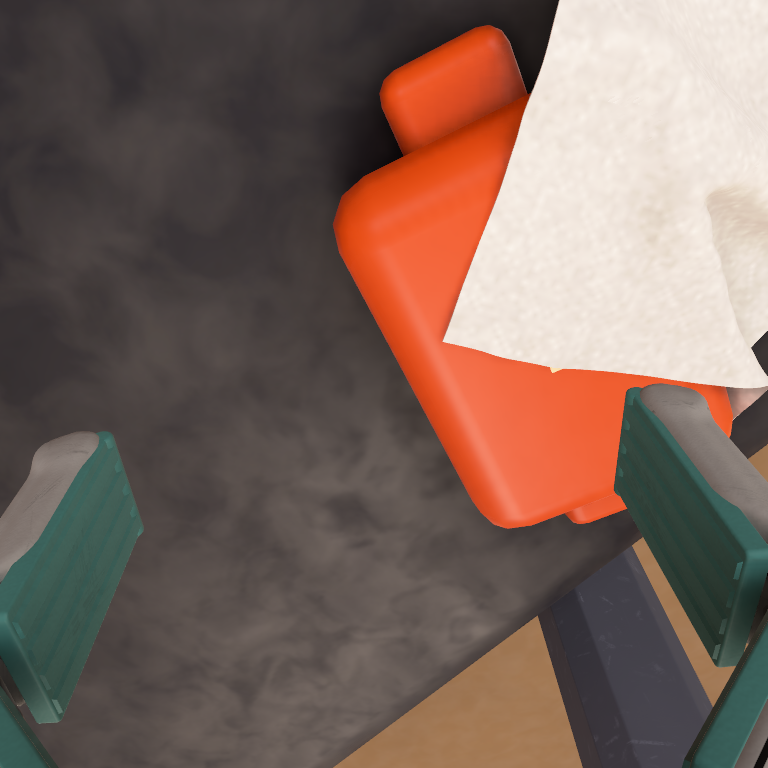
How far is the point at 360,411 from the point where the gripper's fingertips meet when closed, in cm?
20.9

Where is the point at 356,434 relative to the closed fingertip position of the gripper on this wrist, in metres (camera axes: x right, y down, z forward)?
(-0.012, 0.011, 0.215)

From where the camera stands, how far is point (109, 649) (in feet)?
1.390

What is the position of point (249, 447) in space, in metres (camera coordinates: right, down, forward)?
(-0.069, 0.033, 0.352)

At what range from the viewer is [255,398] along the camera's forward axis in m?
0.338

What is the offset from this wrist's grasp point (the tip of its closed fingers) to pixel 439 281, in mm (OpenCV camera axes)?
(23, -54, 126)

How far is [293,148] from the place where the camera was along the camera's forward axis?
0.915ft

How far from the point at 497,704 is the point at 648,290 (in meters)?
1.210

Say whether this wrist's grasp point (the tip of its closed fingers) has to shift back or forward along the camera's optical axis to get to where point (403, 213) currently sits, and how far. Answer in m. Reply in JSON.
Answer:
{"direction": "forward", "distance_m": 0.115}

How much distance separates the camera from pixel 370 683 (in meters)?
0.451

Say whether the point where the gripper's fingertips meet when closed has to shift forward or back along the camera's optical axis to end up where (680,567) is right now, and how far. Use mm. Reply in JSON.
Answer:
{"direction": "back", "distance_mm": 25}

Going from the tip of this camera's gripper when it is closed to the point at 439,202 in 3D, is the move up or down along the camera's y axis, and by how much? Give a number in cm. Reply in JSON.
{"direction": "up", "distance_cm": 8.0}

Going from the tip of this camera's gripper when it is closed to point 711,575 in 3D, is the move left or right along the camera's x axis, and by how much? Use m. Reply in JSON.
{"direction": "right", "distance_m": 0.050}

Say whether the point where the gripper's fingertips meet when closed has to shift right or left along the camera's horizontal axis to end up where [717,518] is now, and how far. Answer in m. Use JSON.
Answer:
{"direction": "right", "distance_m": 0.050}

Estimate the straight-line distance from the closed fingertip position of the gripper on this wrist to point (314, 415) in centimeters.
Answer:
21.1

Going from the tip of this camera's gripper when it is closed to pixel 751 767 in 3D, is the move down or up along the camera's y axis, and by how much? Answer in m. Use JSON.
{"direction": "down", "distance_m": 0.023}

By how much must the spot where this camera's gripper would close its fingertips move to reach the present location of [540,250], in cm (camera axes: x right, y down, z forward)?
(6.0, -6.4, 12.1)

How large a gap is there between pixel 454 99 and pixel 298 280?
10.3 centimetres

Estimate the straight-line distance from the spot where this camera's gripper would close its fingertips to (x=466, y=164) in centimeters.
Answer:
14.8

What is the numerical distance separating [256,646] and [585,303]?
0.978 ft
